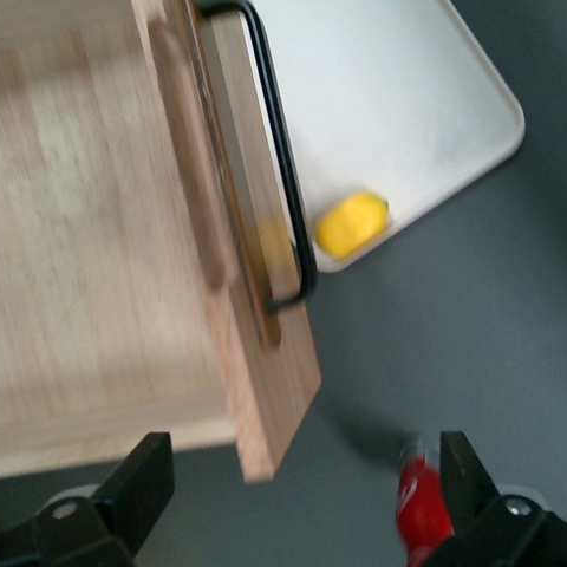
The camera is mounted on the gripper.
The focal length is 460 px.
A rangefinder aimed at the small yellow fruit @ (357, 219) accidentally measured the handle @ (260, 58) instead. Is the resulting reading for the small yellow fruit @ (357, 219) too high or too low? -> too low
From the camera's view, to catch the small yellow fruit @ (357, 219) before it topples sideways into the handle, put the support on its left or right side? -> left
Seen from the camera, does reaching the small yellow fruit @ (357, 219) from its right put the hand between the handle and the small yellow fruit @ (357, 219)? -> no
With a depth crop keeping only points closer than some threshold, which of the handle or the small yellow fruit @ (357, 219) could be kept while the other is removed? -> the handle
